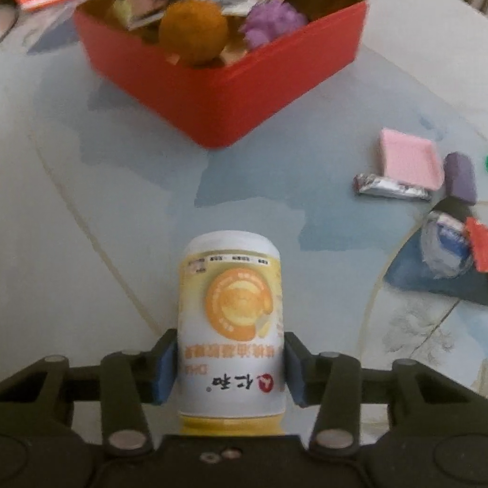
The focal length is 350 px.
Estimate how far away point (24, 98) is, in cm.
26.5
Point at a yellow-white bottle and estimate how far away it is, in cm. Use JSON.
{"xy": [230, 329], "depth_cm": 11.2}
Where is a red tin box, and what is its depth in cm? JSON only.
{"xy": [217, 105], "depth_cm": 18.9}
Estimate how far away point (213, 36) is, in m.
0.219
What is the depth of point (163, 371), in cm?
10.1
